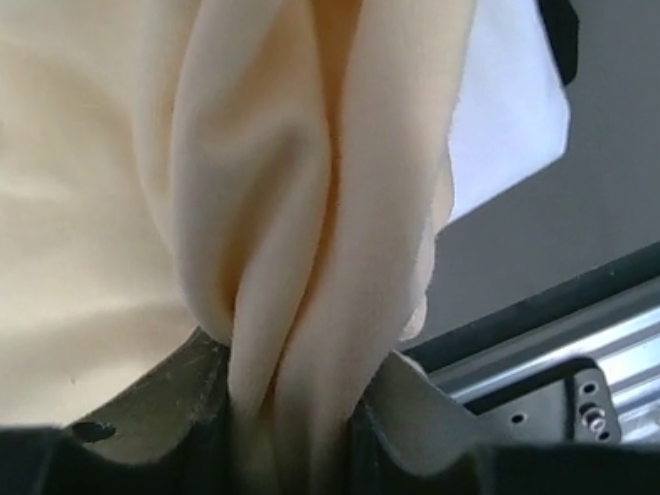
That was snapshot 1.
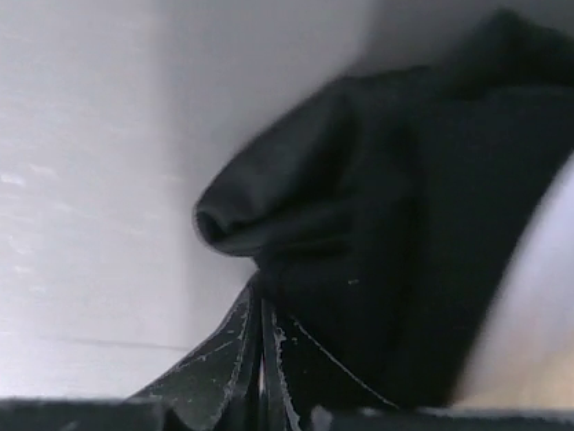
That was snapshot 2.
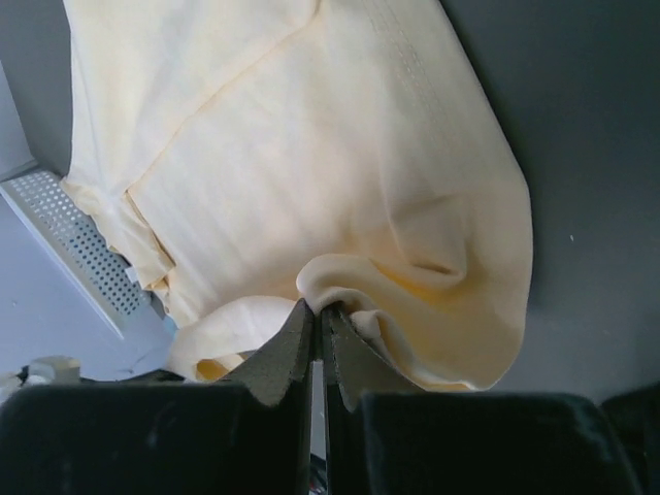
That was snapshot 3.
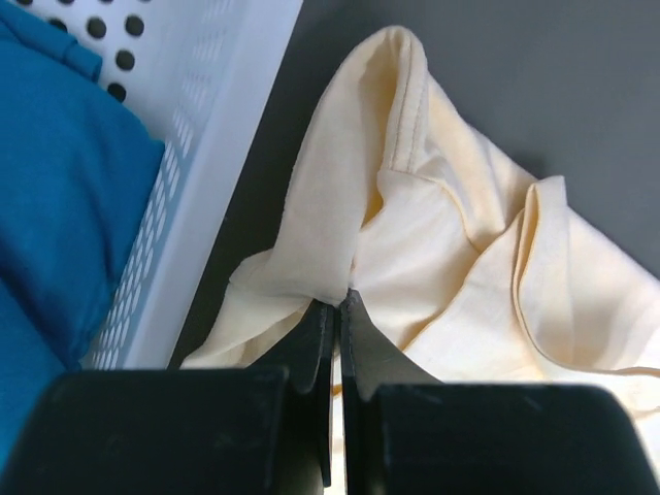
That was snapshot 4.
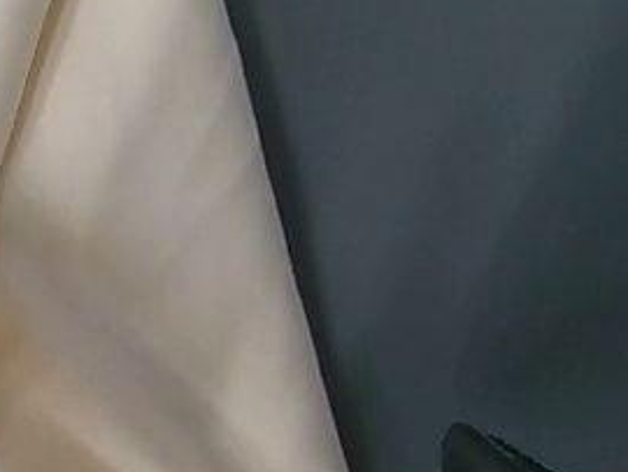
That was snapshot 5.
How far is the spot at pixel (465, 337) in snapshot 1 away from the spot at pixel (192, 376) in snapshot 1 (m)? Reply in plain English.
About 0.266 m apart.
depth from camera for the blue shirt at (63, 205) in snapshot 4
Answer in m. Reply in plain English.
0.138 m or so.
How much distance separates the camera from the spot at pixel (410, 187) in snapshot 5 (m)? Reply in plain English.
Close to 0.158 m.
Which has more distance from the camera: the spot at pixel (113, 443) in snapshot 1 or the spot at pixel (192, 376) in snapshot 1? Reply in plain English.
The spot at pixel (192, 376) in snapshot 1 is more distant.
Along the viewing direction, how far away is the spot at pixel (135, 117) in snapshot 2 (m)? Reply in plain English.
Roughly 0.106 m.
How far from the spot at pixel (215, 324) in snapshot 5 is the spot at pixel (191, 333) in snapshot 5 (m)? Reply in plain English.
My estimate is 0.005 m.
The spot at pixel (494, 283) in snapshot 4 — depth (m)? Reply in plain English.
About 0.187 m.
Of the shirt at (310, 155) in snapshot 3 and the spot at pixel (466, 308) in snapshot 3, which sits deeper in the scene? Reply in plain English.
The shirt at (310, 155) in snapshot 3, it's more distant.
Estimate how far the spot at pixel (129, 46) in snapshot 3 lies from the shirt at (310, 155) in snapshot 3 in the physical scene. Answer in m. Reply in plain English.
About 0.143 m.
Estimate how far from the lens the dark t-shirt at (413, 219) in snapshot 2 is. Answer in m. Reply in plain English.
I'd estimate 0.124 m.
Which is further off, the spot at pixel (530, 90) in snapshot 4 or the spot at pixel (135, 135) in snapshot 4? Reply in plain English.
The spot at pixel (530, 90) in snapshot 4, I'd say.
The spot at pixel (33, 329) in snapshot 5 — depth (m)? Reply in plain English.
I'd estimate 0.163 m.
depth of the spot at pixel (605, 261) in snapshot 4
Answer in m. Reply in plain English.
I'd say 0.217 m.
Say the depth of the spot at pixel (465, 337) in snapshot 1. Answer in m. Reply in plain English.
I'd estimate 0.343 m.
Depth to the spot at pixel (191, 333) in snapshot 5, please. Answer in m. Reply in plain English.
Approximately 0.159 m.
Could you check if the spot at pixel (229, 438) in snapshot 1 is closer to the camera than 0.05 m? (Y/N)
N
